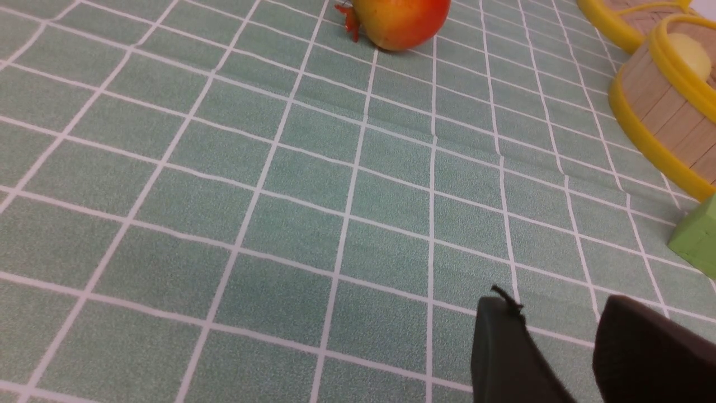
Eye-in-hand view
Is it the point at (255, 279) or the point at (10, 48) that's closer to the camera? The point at (255, 279) is closer to the camera.
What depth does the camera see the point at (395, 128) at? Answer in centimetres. Looks like 34 centimetres.
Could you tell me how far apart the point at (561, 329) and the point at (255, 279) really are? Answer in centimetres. 16 centimetres
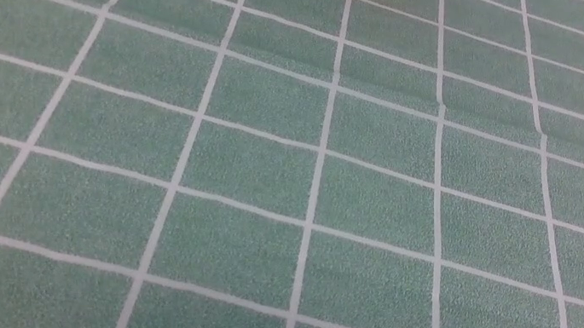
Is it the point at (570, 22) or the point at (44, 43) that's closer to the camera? The point at (44, 43) is closer to the camera.
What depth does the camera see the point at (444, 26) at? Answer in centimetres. Looks like 40 centimetres.
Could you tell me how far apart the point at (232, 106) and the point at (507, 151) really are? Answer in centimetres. 12 centimetres
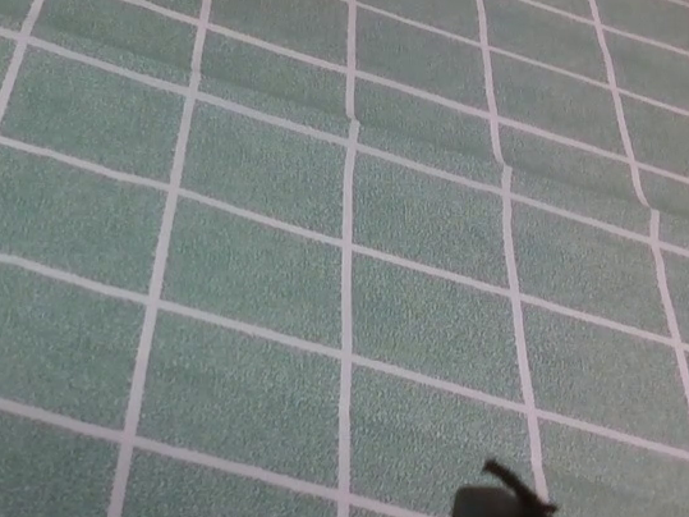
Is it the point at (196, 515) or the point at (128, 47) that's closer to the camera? The point at (196, 515) is closer to the camera.
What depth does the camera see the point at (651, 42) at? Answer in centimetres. Looks like 46 centimetres.
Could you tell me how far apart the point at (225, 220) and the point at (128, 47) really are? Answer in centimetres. 7 centimetres
